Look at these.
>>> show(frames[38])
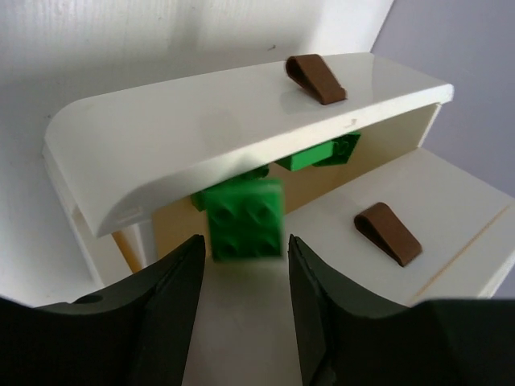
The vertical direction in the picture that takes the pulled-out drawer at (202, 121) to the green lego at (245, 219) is down.
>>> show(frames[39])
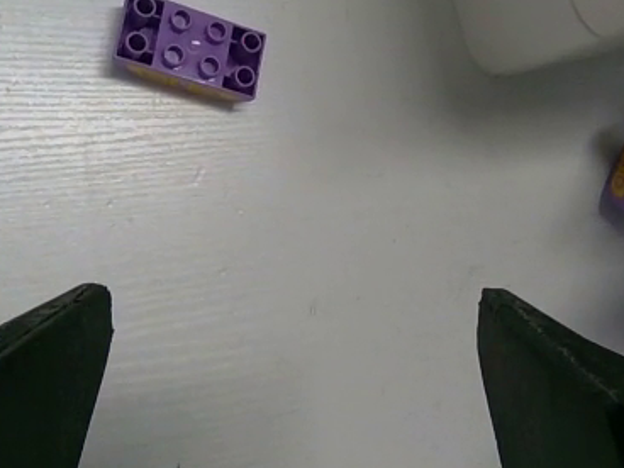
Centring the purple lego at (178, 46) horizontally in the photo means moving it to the right.
